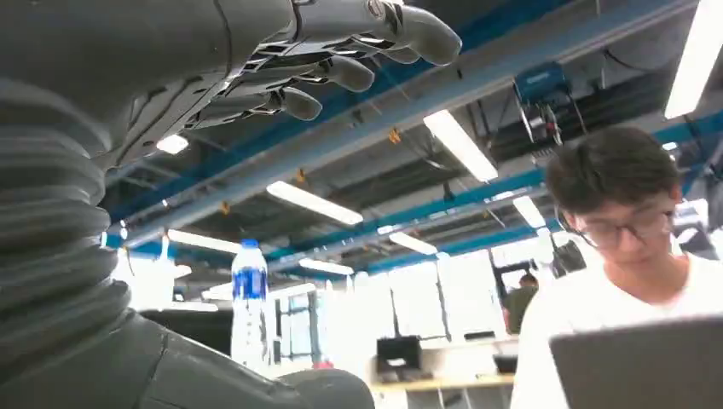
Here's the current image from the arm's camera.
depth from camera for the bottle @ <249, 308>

It's 0.654 meters away.

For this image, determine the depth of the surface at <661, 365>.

Depth: 0.233 meters.

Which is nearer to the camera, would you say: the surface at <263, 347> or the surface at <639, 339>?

The surface at <639, 339>.

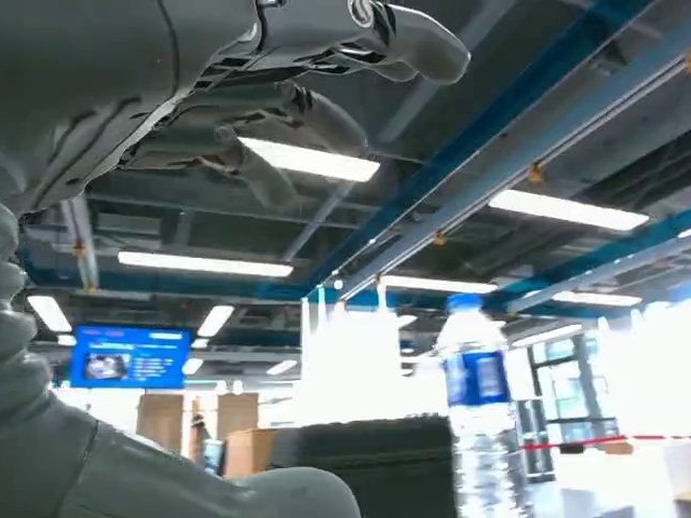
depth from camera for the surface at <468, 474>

It's 0.412 meters away.

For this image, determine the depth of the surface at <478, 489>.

Depth: 0.402 meters.

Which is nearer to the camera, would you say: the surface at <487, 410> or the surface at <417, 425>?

The surface at <487, 410>.

